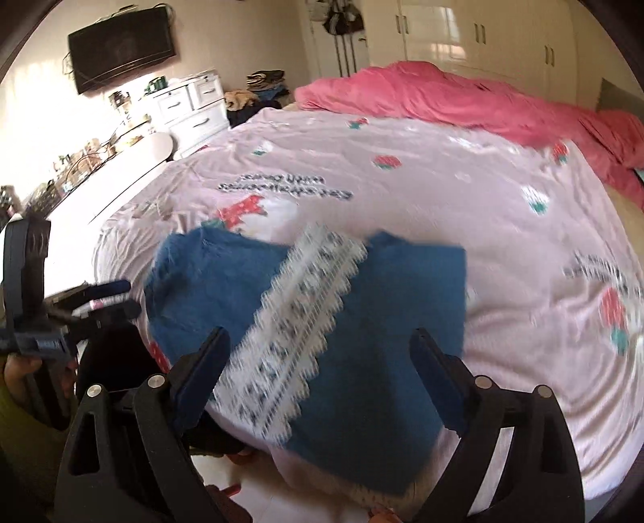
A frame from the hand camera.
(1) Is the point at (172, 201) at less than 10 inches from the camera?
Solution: No
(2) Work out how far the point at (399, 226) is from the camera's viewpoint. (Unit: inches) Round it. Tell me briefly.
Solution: Somewhere near 12 inches.
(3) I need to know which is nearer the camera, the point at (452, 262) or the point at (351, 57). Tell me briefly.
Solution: The point at (452, 262), by the look of it.
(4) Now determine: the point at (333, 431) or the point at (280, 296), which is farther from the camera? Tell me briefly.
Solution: I'd go with the point at (280, 296).
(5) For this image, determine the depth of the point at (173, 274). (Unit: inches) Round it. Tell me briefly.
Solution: It's about 10 inches away.
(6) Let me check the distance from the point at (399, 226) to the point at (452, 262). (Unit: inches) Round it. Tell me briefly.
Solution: roughly 4 inches
